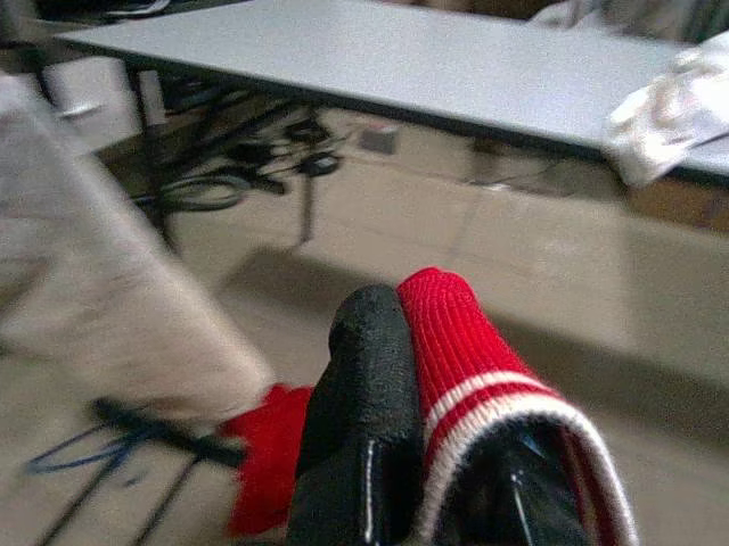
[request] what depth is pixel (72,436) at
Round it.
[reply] 0.89 m
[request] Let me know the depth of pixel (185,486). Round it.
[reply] 0.83 m
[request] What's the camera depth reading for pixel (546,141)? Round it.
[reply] 0.45 m
